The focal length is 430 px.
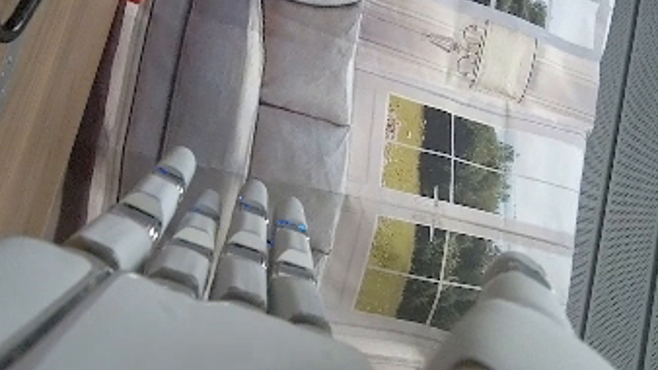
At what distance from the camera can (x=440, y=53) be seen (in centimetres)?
77.2

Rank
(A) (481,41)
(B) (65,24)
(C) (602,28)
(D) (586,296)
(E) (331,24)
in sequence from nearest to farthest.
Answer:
(B) (65,24) → (E) (331,24) → (A) (481,41) → (C) (602,28) → (D) (586,296)

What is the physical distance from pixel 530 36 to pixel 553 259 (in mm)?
383

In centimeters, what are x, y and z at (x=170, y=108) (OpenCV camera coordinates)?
(-22.4, -9.9, 60.7)

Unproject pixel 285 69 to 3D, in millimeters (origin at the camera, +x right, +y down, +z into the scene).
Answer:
(-69, -163, 668)

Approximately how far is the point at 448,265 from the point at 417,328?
0.111m

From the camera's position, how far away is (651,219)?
4.692 ft

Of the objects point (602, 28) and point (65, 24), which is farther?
point (602, 28)

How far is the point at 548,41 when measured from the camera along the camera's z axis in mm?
834

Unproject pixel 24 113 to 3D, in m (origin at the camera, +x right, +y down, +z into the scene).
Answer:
(-0.278, -0.059, 0.388)

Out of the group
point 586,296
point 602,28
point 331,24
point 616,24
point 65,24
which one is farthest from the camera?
point 616,24

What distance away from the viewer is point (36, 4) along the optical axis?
0.797 ft

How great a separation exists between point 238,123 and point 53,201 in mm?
257

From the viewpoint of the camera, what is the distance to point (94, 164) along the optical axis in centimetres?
58.4

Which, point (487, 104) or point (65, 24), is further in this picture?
point (487, 104)

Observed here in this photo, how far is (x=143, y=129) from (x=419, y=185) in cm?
42.7

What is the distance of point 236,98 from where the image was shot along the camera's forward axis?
2.063ft

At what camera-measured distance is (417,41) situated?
758 mm

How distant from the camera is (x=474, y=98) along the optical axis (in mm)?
791

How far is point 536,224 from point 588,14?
40.0 centimetres

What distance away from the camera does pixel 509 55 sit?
2.661ft

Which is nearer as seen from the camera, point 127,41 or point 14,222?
point 14,222

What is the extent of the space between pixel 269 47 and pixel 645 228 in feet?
4.582
